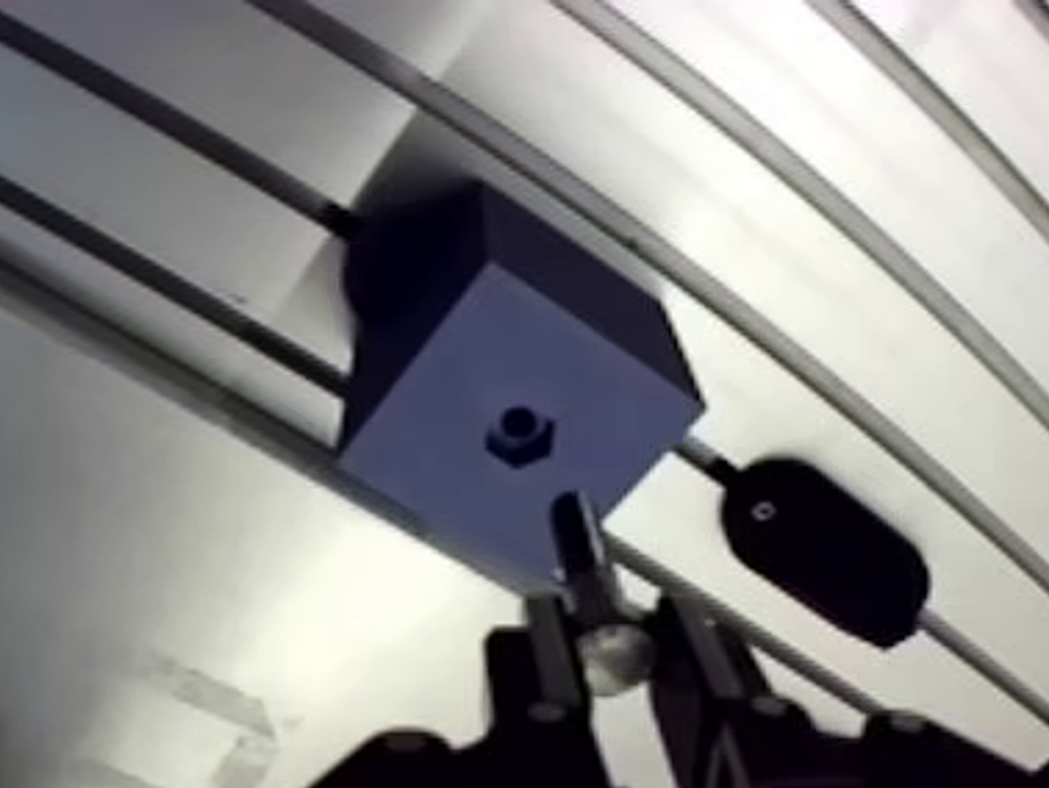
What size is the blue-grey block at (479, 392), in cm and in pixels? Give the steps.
Real span ~ 9.4 cm
Endpoints: (401, 503), (582, 250)
Span in the image = sqrt((582 - 401)**2 + (503 - 250)**2) = 311 px
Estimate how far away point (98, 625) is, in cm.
41.3
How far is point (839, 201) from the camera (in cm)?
32.3
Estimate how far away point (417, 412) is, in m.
0.287
